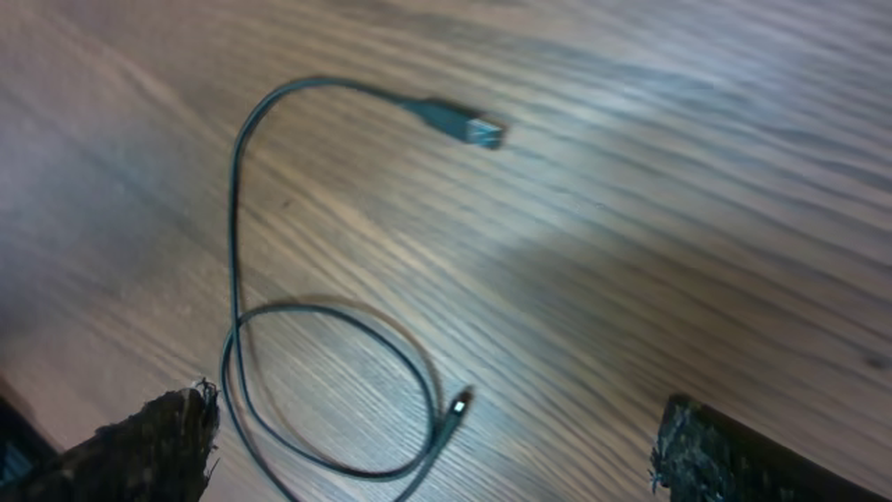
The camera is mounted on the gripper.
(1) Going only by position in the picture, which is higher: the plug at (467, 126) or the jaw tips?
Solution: the plug at (467, 126)
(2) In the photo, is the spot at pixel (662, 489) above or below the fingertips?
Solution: below
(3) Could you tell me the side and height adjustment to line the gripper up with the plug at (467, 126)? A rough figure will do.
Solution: 1 centimetre to the right; 4 centimetres up
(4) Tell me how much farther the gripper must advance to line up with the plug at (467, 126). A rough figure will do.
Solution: 14 centimetres
